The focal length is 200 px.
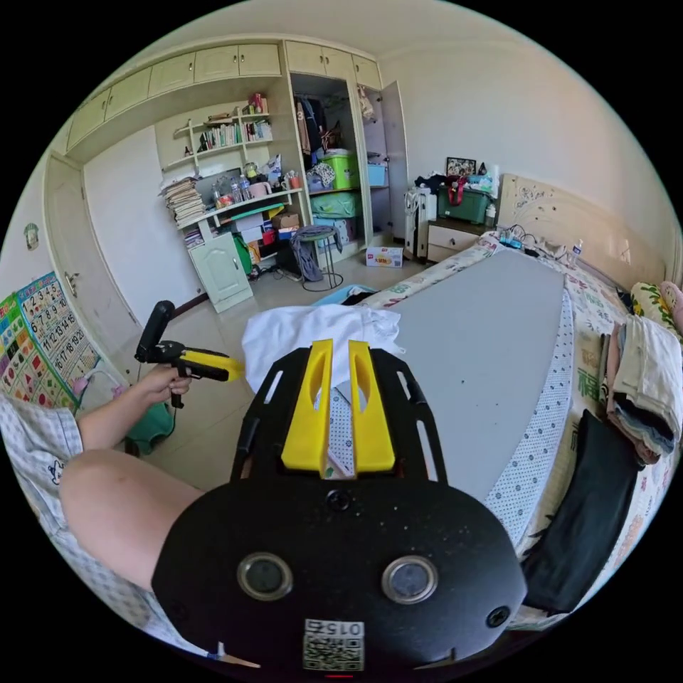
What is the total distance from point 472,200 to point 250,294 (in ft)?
10.296

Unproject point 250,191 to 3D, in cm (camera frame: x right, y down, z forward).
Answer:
(-116.8, -200.1, 193.7)

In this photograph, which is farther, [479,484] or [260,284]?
[260,284]

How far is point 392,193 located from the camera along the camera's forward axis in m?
2.965

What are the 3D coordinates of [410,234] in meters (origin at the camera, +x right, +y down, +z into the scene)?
(0.978, -1.663, 2.557)

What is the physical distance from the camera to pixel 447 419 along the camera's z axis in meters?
0.355

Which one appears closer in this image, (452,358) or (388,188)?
(452,358)

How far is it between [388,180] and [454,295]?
360.1 centimetres

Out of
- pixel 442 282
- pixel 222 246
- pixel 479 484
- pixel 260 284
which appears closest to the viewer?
pixel 479 484

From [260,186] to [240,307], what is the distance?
64.02 inches

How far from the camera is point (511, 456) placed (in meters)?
0.265

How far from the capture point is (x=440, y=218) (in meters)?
2.245

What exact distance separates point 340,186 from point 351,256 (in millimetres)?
1163

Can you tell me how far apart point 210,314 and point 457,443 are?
9.792ft

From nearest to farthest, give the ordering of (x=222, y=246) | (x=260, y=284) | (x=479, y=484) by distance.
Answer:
(x=479, y=484)
(x=222, y=246)
(x=260, y=284)

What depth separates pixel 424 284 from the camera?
821 millimetres

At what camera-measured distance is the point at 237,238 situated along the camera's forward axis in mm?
2367

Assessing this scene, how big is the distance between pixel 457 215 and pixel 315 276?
2.075m

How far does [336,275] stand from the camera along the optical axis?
2.662 metres

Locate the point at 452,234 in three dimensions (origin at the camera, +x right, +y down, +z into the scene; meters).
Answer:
(1.298, -1.361, 1.961)

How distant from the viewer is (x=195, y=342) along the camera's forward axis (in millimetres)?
1947

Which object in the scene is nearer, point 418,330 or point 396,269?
point 418,330

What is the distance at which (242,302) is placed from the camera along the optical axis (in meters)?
2.475
